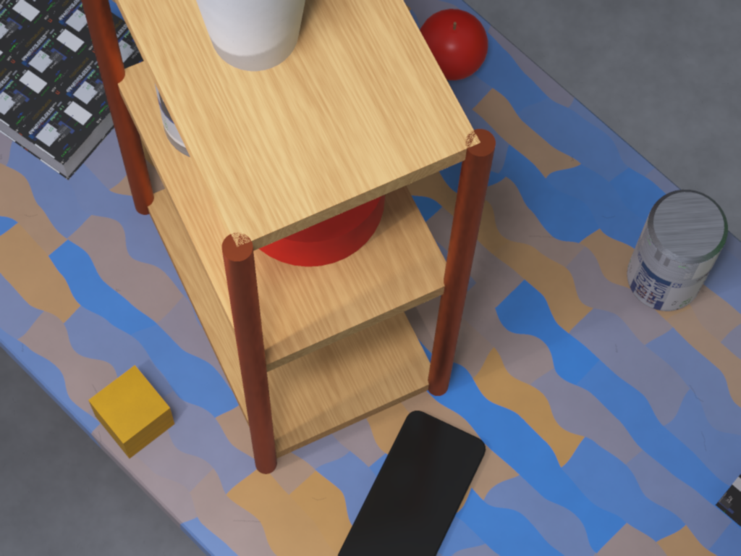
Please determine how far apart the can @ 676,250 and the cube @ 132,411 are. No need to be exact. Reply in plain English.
The distance separating the can @ 676,250 and the cube @ 132,411 is roughly 0.5 m.
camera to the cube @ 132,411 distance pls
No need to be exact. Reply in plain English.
The cube @ 132,411 sits 1.5 m from the camera.
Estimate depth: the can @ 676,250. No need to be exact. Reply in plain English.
By my estimate, the can @ 676,250 is 1.5 m from the camera.
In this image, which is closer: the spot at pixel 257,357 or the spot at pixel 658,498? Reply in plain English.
Depth-wise, of the spot at pixel 257,357 and the spot at pixel 658,498, the nearer is the spot at pixel 257,357.
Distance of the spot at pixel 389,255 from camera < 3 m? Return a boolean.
True
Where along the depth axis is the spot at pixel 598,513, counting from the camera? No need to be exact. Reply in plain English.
The camera is separated from the spot at pixel 598,513 by 1.5 m.
